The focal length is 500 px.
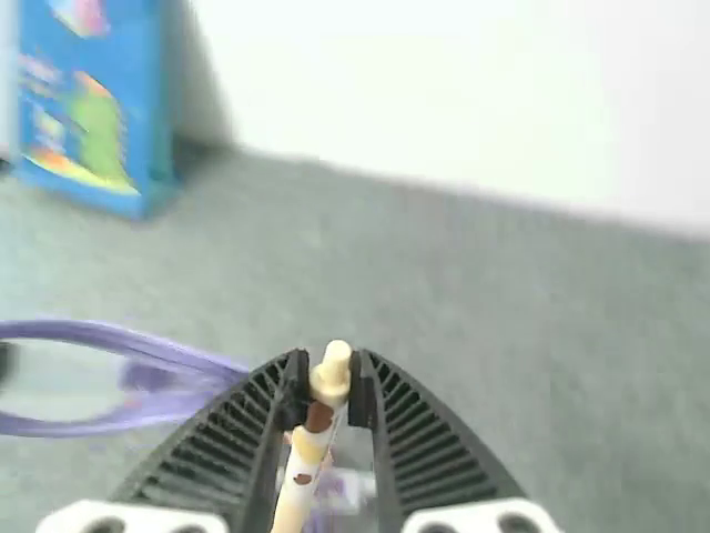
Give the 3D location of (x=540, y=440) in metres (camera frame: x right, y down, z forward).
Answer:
(0.117, 0.116, 0.337)

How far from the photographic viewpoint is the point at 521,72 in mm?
421

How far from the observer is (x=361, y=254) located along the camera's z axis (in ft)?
1.542

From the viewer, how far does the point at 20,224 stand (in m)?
0.547

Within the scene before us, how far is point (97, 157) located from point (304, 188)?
0.218 m

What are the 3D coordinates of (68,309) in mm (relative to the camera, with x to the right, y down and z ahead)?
(-272, 39, 459)

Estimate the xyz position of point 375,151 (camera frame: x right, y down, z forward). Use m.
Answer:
(0.010, -0.123, 0.533)

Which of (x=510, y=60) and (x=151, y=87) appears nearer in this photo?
(x=510, y=60)

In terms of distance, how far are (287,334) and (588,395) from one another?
0.233 metres

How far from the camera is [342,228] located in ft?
1.630

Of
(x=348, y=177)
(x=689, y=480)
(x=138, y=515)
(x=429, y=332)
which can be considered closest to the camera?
(x=138, y=515)

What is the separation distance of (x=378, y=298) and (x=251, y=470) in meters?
0.348

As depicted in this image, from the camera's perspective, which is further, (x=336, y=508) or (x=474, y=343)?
(x=474, y=343)

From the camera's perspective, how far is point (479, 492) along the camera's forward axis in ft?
0.263

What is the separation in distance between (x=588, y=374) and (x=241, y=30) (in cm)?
44.0

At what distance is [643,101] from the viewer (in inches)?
15.73

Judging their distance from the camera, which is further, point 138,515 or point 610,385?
point 610,385

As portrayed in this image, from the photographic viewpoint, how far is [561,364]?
37.2 cm

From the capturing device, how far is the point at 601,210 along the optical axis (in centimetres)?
47.7

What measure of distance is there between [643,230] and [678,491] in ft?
0.765

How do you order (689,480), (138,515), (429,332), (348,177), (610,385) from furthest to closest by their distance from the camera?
1. (348,177)
2. (429,332)
3. (610,385)
4. (689,480)
5. (138,515)

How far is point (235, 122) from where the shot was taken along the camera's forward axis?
0.582 meters

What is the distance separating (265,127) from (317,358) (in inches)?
11.71
